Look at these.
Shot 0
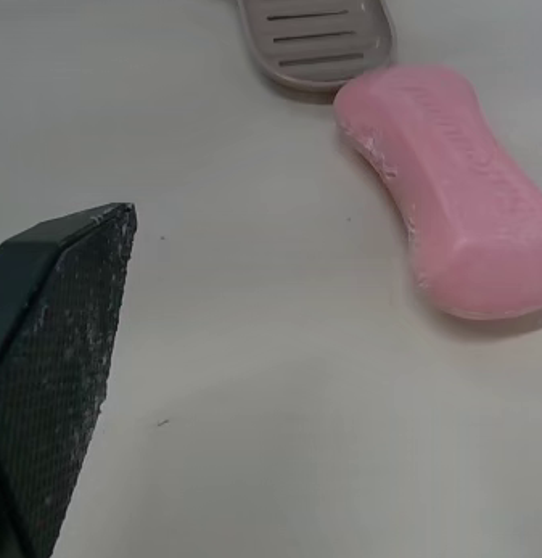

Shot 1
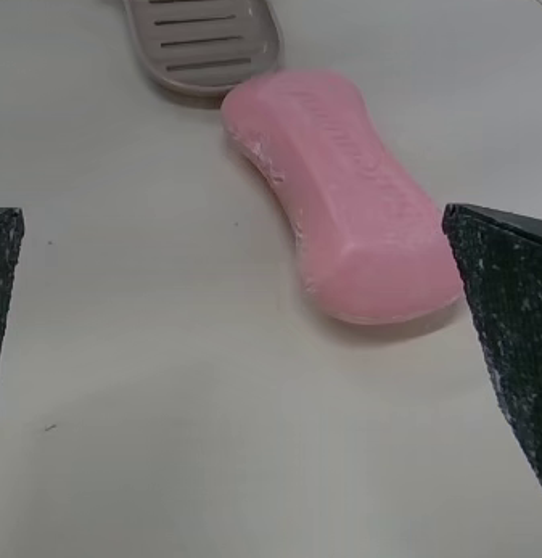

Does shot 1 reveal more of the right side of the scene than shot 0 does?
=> yes
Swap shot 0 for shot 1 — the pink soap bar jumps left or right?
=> left
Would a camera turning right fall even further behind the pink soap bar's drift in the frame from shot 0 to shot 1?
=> yes
